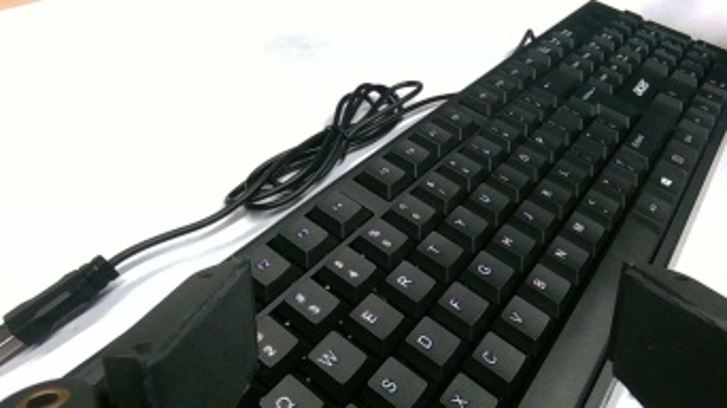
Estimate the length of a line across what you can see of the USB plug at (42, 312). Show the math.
Physical size ~ 1.3 cm
Edge pixels: (33, 298), (54, 330)
Size in the image = sqrt((54 - 33)**2 + (330 - 298)**2) = 38 px
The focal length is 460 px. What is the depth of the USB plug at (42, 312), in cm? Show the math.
Depth = focal length * physical size / size in the image = 460 * 1.3 / 38 = 15.7 cm
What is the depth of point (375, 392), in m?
0.134
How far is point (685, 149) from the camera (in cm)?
23.9
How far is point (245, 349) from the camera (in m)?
0.090
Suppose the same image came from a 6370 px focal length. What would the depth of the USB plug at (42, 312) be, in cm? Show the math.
Depth = focal length * physical size / size in the image = 6370 * 1.3 / 38 = 217.9 cm
